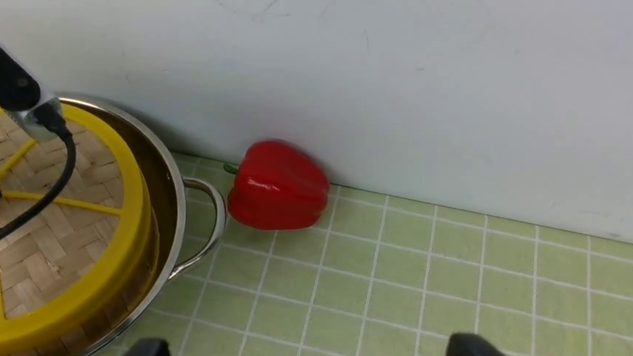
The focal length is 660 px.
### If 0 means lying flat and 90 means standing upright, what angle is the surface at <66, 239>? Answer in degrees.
11

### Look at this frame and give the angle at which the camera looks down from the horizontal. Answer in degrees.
54

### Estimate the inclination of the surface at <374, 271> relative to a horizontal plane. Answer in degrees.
0

